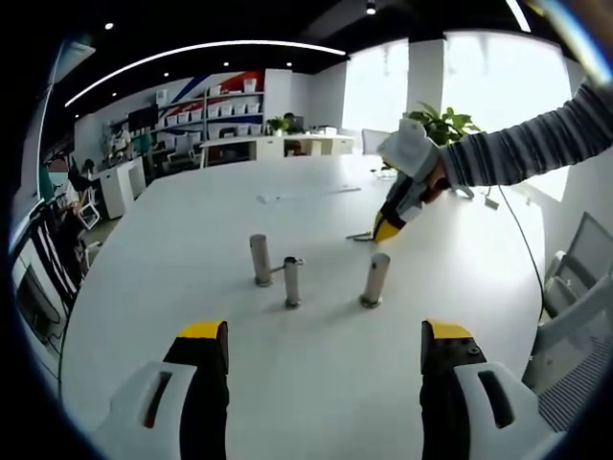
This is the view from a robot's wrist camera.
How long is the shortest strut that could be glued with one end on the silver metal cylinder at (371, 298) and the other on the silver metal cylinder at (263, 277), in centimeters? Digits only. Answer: 11
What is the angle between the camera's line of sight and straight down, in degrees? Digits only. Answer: 60
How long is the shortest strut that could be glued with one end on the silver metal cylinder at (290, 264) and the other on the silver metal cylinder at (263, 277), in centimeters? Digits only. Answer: 4
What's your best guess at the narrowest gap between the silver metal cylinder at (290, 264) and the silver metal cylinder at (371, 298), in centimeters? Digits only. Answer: 7
